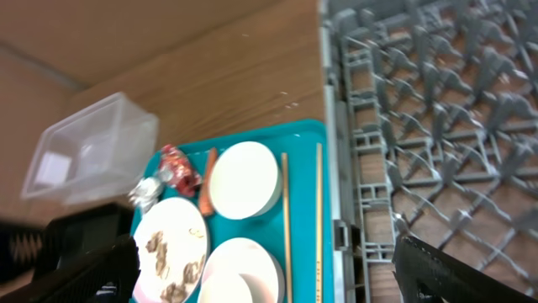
Tell me if the tool tip is pointed at the wooden stick @ (284, 155) with no more than 0.05 m of miss. Return JSON. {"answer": false}
Along the gripper's forward direction, how far do the fingertips have left to the wooden stick @ (284, 155)? [metres] Roughly is fine. Return JSON. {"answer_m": 0.32}
Robot, how far are your fingertips from the bowl @ (245, 180)? [metres] Roughly is fine. Return JSON. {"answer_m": 0.32}
